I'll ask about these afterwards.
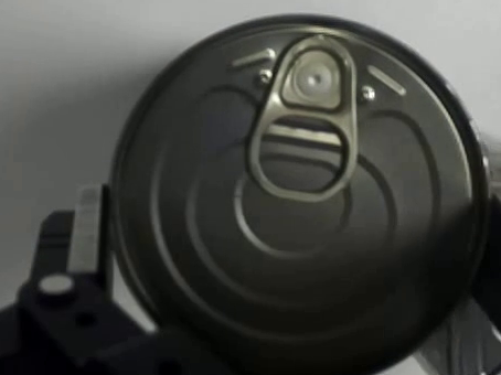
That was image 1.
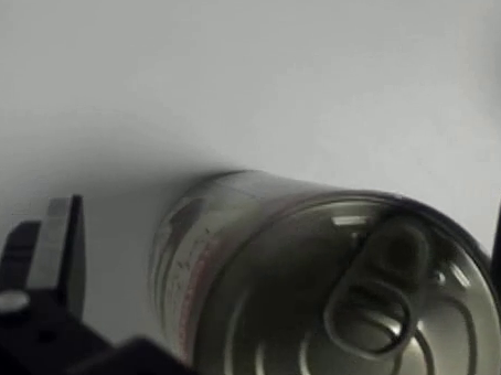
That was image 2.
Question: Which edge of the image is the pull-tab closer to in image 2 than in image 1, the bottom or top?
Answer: bottom

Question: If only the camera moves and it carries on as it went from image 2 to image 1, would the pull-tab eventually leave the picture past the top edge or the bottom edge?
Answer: the top edge

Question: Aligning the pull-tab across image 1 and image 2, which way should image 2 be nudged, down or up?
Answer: up

